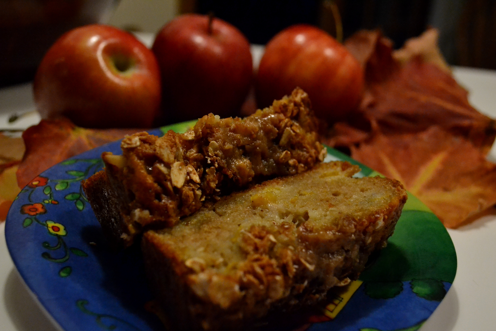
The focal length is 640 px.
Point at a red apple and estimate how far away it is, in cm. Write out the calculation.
Position in the image: (98, 80)
Edge pixels: (36, 73), (160, 88)
Size in the image = sqrt((160 - 36)**2 + (88 - 73)**2) = 125 px
True size ~ 7.3 cm
Depth = focal length * true size / size in the image = 640 * 7.3 / 125 = 37.4 cm
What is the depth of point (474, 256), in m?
0.303
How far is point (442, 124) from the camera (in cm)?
44.2
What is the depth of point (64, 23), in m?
0.445
